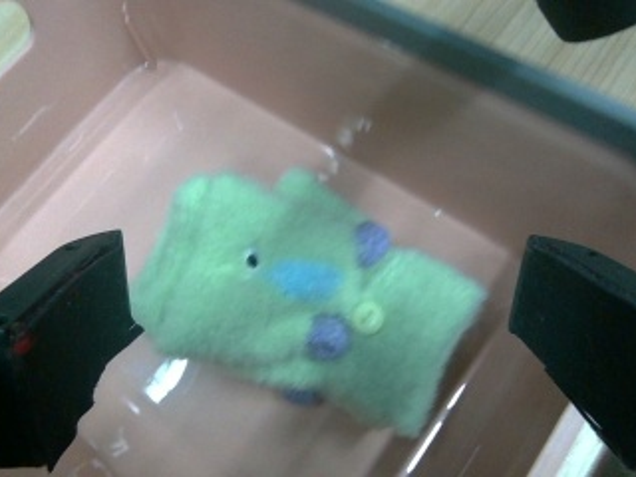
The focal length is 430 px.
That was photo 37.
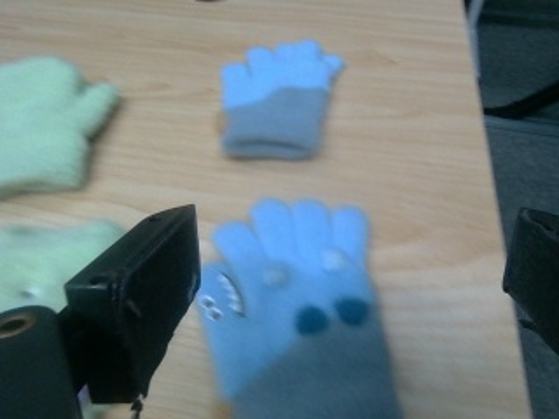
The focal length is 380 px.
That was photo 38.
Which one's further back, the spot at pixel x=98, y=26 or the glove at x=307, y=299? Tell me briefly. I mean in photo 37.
Probably the spot at pixel x=98, y=26.
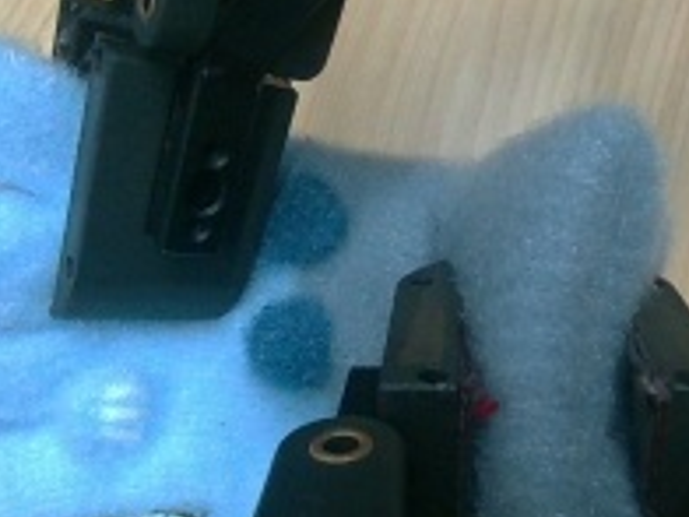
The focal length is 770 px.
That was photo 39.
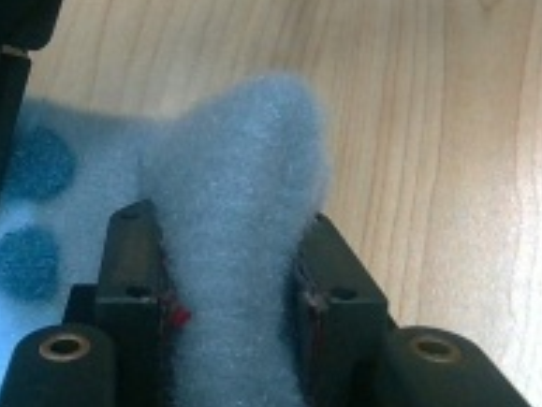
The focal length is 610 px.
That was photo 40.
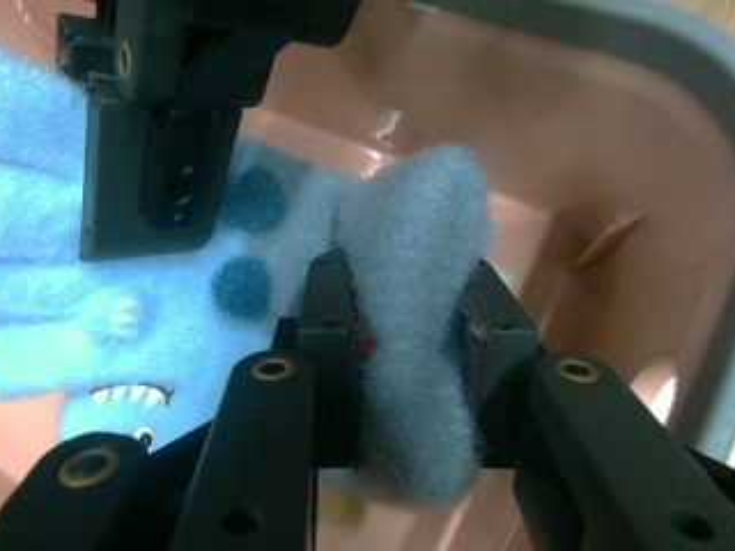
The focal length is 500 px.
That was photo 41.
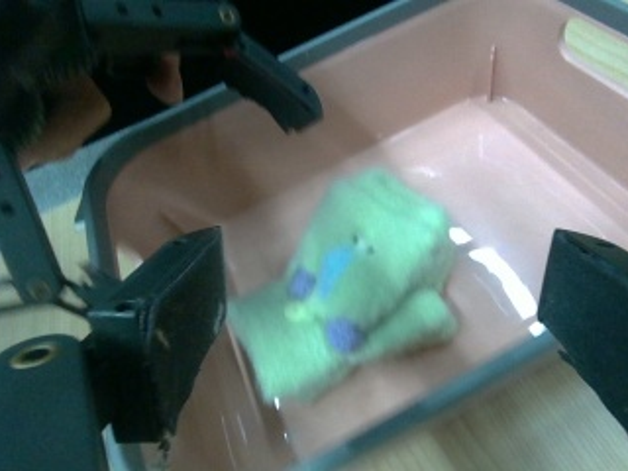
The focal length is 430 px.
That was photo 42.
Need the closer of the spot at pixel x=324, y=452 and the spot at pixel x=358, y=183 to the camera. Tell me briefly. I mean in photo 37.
The spot at pixel x=324, y=452, it seems.
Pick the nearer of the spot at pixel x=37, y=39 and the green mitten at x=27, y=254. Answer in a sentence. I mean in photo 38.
It's the green mitten at x=27, y=254.
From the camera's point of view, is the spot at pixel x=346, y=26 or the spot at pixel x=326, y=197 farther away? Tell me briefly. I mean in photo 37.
Probably the spot at pixel x=326, y=197.
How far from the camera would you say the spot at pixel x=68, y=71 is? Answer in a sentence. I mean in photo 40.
I'd say 213 millimetres.
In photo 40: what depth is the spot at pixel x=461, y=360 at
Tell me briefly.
Estimated at 72 millimetres.
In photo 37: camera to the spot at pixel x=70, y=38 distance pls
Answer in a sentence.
I'd estimate 205 millimetres.
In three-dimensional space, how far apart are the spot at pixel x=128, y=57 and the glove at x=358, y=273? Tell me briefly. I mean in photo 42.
119 millimetres
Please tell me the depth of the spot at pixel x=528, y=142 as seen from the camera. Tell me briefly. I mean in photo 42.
Depth: 265 millimetres.
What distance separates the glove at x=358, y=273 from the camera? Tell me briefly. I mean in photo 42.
189 millimetres, roughly.
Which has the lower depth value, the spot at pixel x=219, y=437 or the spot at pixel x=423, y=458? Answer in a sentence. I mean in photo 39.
The spot at pixel x=423, y=458 is the nearer one.
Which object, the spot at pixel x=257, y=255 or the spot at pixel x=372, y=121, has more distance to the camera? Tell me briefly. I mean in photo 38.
The spot at pixel x=372, y=121, by depth.
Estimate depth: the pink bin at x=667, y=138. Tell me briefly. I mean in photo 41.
Roughly 104 millimetres from the viewpoint.
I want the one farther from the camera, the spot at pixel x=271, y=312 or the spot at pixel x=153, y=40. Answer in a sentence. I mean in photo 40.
The spot at pixel x=153, y=40 is deeper.
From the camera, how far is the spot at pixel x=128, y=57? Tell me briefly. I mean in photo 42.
Around 143 millimetres.
